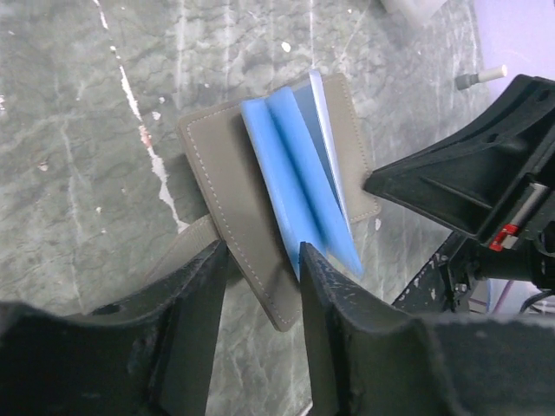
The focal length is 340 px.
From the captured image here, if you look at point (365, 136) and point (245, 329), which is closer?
point (245, 329)

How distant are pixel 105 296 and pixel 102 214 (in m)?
0.035

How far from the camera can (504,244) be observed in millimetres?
213

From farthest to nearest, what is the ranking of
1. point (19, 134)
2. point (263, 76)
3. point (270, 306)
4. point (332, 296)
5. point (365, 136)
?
point (365, 136) > point (263, 76) > point (270, 306) > point (19, 134) > point (332, 296)

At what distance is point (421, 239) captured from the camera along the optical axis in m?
0.350

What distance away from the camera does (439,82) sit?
41.0 centimetres

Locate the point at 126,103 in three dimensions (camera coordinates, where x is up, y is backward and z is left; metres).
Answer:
(0.048, -0.152, 0.068)

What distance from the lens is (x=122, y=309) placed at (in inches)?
3.03

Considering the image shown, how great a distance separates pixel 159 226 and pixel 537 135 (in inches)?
8.51

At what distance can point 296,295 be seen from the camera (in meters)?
0.187

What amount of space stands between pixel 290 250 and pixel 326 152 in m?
0.052

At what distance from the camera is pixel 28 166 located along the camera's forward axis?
12.6 centimetres

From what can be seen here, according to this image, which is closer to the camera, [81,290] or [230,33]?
[81,290]

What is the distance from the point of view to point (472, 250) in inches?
16.26

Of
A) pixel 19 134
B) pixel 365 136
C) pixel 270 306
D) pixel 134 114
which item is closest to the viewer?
pixel 19 134

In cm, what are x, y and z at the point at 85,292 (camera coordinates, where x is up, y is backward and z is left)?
(-3.3, -13.7, 7.8)

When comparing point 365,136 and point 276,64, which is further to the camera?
point 365,136

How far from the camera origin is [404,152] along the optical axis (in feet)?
1.101

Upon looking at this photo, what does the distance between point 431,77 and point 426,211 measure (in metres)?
0.240

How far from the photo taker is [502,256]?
0.393 meters

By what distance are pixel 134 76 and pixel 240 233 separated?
88 millimetres

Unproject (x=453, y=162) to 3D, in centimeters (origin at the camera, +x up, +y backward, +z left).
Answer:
(3.1, -21.9, -11.5)

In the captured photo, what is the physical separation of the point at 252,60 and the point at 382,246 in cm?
18.6
